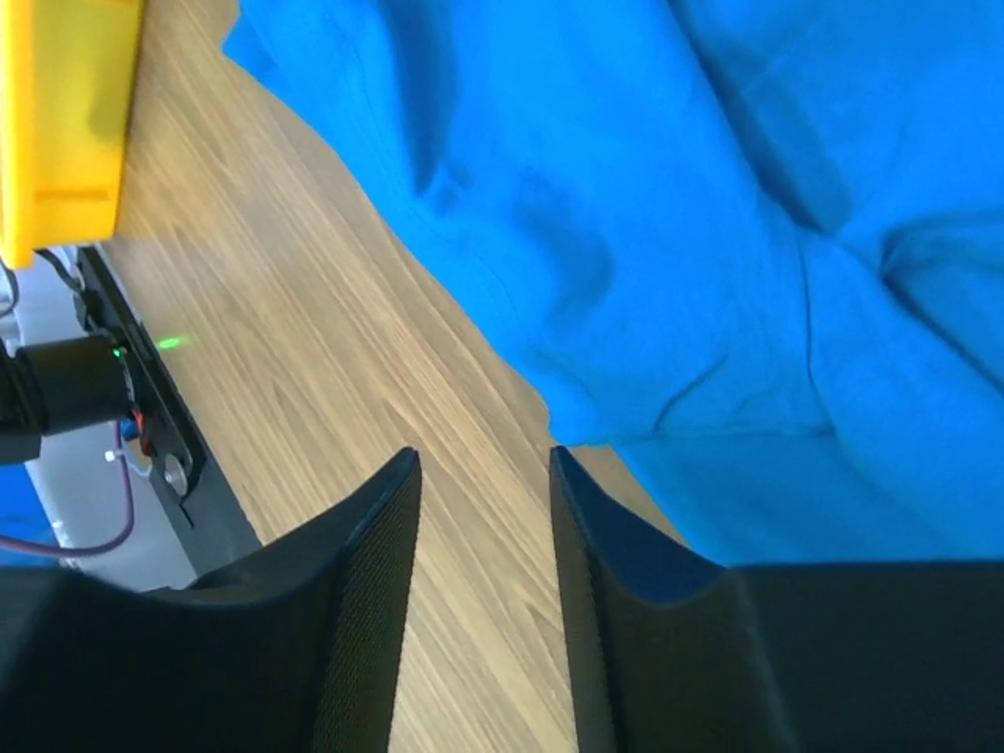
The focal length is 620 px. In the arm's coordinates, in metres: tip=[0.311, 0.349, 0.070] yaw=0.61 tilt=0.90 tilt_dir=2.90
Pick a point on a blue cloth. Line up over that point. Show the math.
Blue cloth: pixel (716, 215)
Spot straight below the gripper: (570, 424)
Gap right in the picture ≈ 0.045 m
Gap up in the picture ≈ 0.057 m
Picture right, in the arm's axes = (cos(yaw), sin(yaw)) = (cos(0.61), sin(0.61)) = (0.820, 0.573)
Picture up, in the arm's axes = (-sin(yaw), cos(yaw)) = (-0.573, 0.820)
Move = gap right × picture right + gap up × picture up = 0.045 × (0.820, 0.573) + 0.057 × (-0.573, 0.820) = (0.004, 0.073) m
New position = tip + move = (0.311, 0.349) + (0.004, 0.073) = (0.315, 0.422) m
Distance to move = √(0.004² + 0.073²) = 0.073 m
Lined up before moving (within 0.02 m)? 0.073 ≥ 0.02, so no
